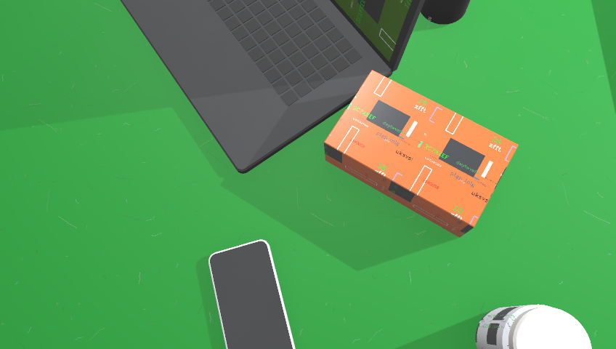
distance from camera to the surface at (487,254)? Roughly is fine. Answer in a sentence.
I'd estimate 20in.
distance from camera to the surface at (415,110)? Roughly is fine. Answer in a sentence.
I'd estimate 19in.
distance from camera to the box at (419,153)? Roughly is fine. Answer in a sentence.
I'd estimate 19in.
